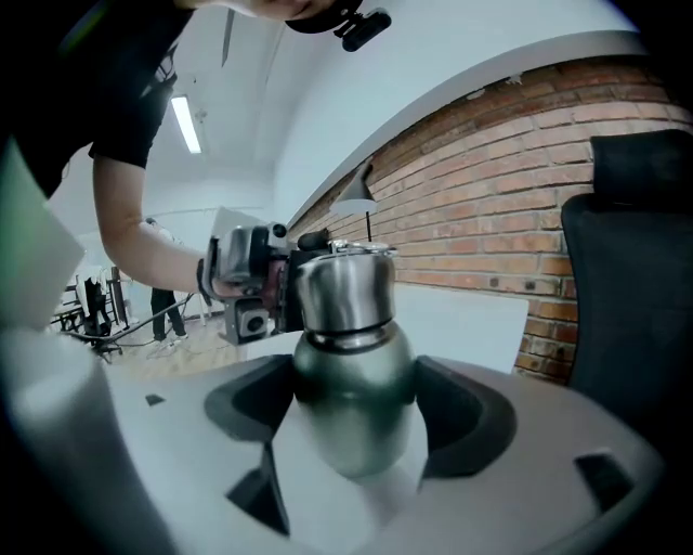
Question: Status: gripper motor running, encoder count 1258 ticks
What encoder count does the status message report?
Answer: 1258 ticks

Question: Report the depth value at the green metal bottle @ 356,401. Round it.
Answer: I'd estimate 8 centimeters.

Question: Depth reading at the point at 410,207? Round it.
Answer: Roughly 65 centimeters.

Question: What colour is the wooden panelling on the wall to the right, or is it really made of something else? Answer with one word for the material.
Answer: Brick

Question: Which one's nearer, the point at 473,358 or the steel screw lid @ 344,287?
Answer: The steel screw lid @ 344,287 sits closer.

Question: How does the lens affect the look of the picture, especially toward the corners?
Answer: Fisheye distortion with dark corners

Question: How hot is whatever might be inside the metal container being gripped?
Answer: I can't tell the temperature of its contents from a photo.

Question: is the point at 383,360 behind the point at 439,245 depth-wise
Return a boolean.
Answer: false

